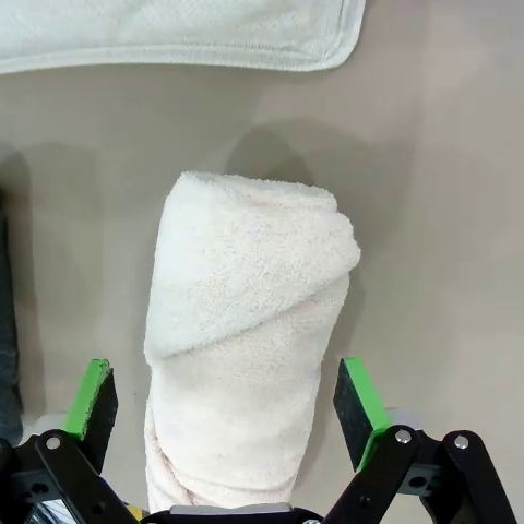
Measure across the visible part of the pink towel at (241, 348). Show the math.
Physical span ≈ 6.6 cm
Endpoints: (145, 337), (322, 358)
Span in pixels = √((322 − 145)² + (358 − 337)²) = 178 px
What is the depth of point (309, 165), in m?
0.172
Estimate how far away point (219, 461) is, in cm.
15.0
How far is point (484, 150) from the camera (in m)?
0.147
